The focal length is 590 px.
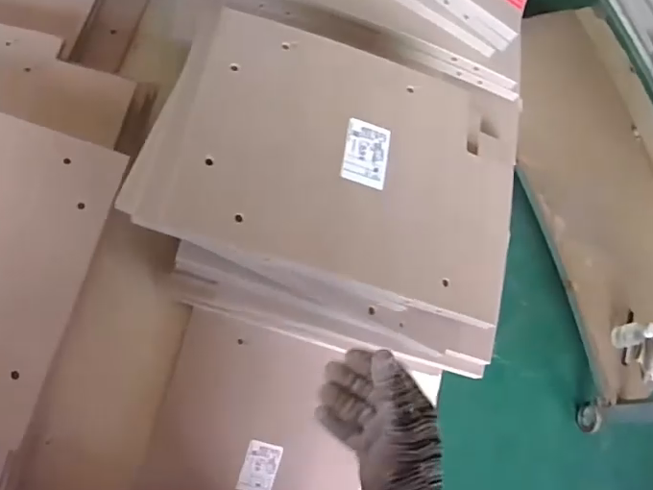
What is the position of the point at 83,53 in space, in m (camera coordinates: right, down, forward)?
(-0.297, -0.249, 0.679)

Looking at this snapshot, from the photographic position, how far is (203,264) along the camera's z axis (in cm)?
52.7

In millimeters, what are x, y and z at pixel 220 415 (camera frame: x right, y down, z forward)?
(-113, 191, 637)

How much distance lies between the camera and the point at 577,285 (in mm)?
1570

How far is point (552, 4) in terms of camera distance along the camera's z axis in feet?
5.81

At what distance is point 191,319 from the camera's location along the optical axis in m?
0.65

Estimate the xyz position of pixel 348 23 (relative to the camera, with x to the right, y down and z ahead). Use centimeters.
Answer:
(3.8, -26.3, 68.2)

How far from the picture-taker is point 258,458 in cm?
63.6

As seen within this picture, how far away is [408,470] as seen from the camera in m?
0.42

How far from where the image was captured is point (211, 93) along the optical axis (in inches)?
19.48

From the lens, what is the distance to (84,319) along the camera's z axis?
611 mm

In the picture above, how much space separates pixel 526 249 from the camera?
5.469 feet
